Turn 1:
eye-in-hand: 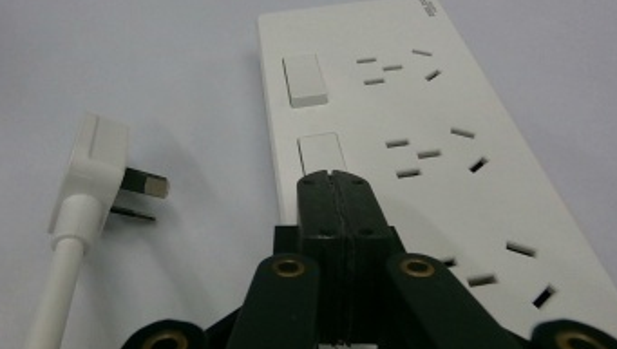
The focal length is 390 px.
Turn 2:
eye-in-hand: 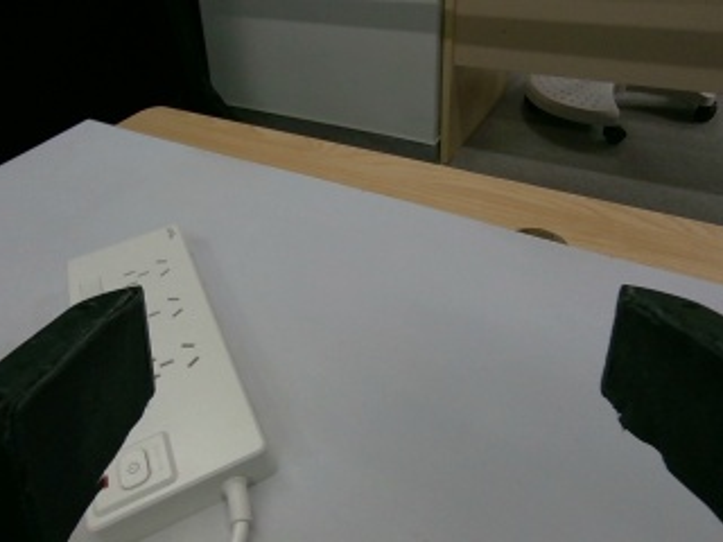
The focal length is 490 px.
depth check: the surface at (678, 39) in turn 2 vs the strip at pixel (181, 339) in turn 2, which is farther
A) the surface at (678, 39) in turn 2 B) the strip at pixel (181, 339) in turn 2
A
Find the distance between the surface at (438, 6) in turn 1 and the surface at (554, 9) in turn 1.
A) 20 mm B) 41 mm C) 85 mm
C
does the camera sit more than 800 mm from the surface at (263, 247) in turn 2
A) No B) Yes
A
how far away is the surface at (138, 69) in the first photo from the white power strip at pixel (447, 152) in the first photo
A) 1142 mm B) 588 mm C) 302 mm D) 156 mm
D
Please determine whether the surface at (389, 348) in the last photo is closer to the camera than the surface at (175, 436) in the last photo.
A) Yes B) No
B
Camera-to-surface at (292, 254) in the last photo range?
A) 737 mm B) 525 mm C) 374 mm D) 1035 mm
C
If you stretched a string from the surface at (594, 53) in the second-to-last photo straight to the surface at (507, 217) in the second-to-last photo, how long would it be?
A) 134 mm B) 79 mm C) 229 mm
A
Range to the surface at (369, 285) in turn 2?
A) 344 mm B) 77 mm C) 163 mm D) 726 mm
A
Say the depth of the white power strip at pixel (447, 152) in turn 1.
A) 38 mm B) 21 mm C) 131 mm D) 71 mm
C
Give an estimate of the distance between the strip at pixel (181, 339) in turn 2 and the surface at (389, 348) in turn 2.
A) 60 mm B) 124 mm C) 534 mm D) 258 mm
B
